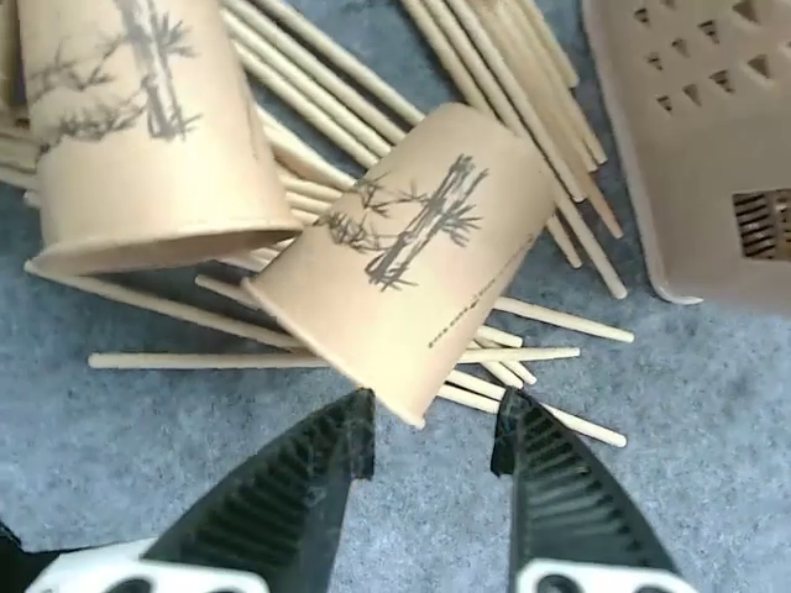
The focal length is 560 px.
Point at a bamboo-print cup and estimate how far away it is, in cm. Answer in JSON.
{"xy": [414, 264], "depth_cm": 15.0}
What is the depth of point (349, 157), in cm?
22.2
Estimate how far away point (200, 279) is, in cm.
21.5
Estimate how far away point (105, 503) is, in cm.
21.9
